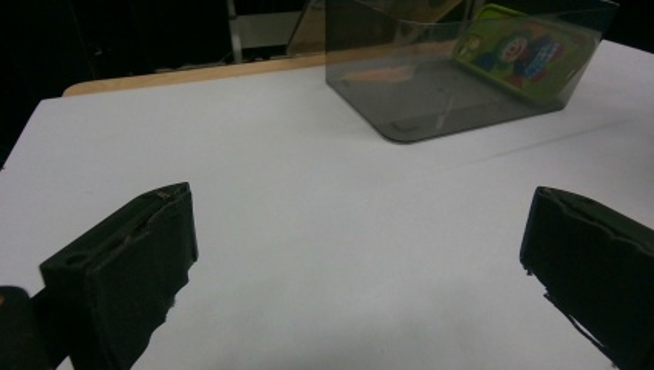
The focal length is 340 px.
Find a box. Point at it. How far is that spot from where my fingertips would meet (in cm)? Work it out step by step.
Where the fingertips would meet: at (355, 207), depth ~ 11.4 cm
Box: at (446, 67), depth ~ 25.6 cm
Forward = object depth - fingertip depth = 25.6 - 11.4 = 14.2 cm
Right of the fingertips ~ 8.2 cm
Down from the fingertips ~ -9.8 cm
Straight-line distance = sqrt(forward**2 + right**2 + down**2) = sqrt(14.2**2 + 8.2**2 + (-9.8)**2) = 19.1 cm
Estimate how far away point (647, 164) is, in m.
0.279
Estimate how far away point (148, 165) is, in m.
0.261
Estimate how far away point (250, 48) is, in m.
1.682
